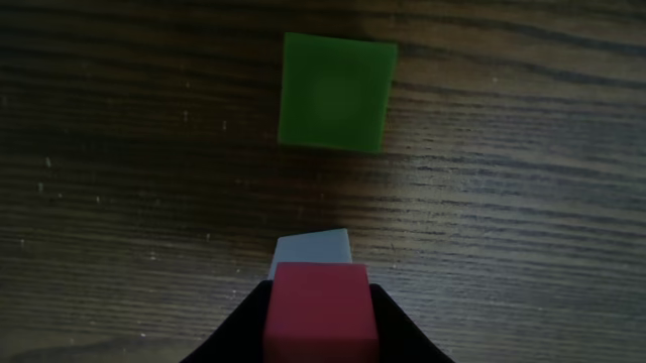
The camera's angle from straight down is 20°.
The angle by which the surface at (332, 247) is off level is 74°.
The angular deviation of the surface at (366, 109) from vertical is 88°.
